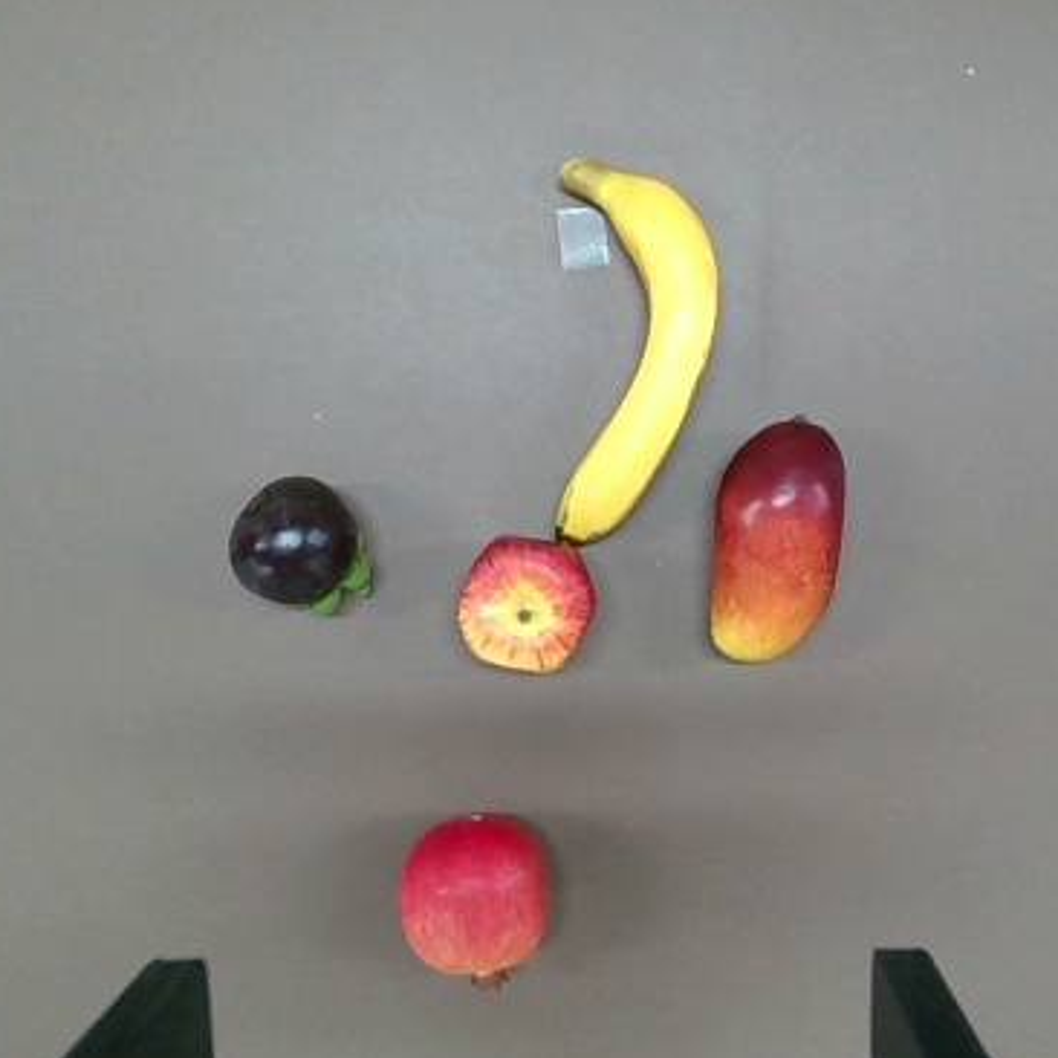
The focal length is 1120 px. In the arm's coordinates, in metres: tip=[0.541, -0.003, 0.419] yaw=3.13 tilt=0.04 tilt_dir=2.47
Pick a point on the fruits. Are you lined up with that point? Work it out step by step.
Fruits: pixel (475, 894)
Where the gripper would land: (575, 601)
Offset right in the picture ≈ -0.051 m
Offset up in the picture ≈ -0.140 m
Picture right, in the arm's axes = (cos(yaw), sin(yaw)) = (cos(3.13), sin(3.13)) = (-1.000, 0.012)
Picture up, in the arm's axes = (-sin(yaw), cos(yaw)) = (-0.012, -1.000)
Move = offset right * picture right + offset up * picture up = -0.051 * (-1.000, 0.012) + (-0.140) * (-0.012, -1.000) = (0.053, 0.139) m
Goal = tip + move = (0.541, -0.003) + (0.053, 0.139) = (0.594, 0.136) m
Length of the move = sqrt(0.053^2 + 0.139^2) = 0.149 m
Lined up (within 0.02 m)? 0.149 >= 0.02, so no
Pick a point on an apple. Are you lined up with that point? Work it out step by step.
Apple: pixel (527, 605)
Where the gripper would land: (575, 601)
Offset right in the picture ≈ -0.023 m
Offset up in the picture ≈ -0.001 m
Picture right, in the arm's axes = (cos(yaw), sin(yaw)) = (cos(3.13), sin(3.13)) = (-1.000, 0.012)
Picture up, in the arm's axes = (-sin(yaw), cos(yaw)) = (-0.012, -1.000)
Move = offset right * picture right + offset up * picture up = -0.023 * (-1.000, 0.012) + (-0.001) * (-0.012, -1.000) = (0.023, 0.001) m
Goal = tip + move = (0.541, -0.003) + (0.023, 0.001) = (0.564, -0.002) m
Length of the move = sqrt(0.023^2 + 0.001^2) = 0.023 m
Lined up (within 0.02 m)? 0.023 >= 0.02, so no
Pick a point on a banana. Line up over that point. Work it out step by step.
Banana: pixel (651, 359)
Where the gripper would land: (575, 601)
Offset right in the picture ≈ 0.039 m
Offset up in the picture ≈ 0.114 m
Picture right, in the arm's axes = (cos(yaw), sin(yaw)) = (cos(3.13), sin(3.13)) = (-1.000, 0.012)
Picture up, in the arm's axes = (-sin(yaw), cos(yaw)) = (-0.012, -1.000)
Move = offset right * picture right + offset up * picture up = 0.039 * (-1.000, 0.012) + 0.114 * (-0.012, -1.000) = (-0.040, -0.114) m
Goal = tip + move = (0.541, -0.003) + (-0.040, -0.114) = (0.501, -0.117) m
Length of the move = sqrt((-0.040)^2 + (-0.114)^2) = 0.121 m
Lined up to begin with (within 0.02 m)? 0.121 >= 0.02, so no
